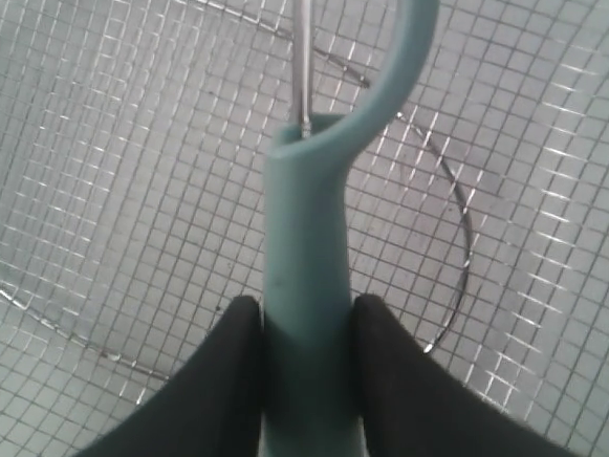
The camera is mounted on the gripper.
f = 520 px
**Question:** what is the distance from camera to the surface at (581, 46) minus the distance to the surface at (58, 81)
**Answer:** -2.4 cm

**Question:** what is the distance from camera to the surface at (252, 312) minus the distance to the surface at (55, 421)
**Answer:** -8.1 cm

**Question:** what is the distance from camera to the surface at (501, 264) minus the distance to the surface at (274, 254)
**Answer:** 5.7 cm

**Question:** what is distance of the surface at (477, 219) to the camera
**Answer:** 16.0 cm

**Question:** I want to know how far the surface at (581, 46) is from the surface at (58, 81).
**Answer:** 17.2 cm

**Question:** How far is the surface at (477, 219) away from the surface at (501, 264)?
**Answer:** 1.5 cm

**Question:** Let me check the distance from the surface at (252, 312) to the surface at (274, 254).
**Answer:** 1.2 cm

